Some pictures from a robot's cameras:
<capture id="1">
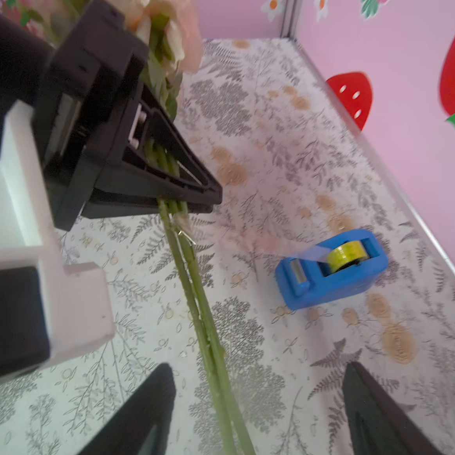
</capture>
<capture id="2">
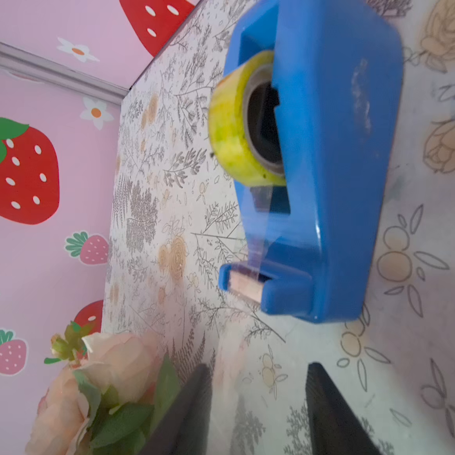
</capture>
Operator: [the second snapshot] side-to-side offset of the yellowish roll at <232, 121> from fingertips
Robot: left 0.9 cm
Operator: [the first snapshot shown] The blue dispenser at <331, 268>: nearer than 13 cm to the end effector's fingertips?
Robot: nope
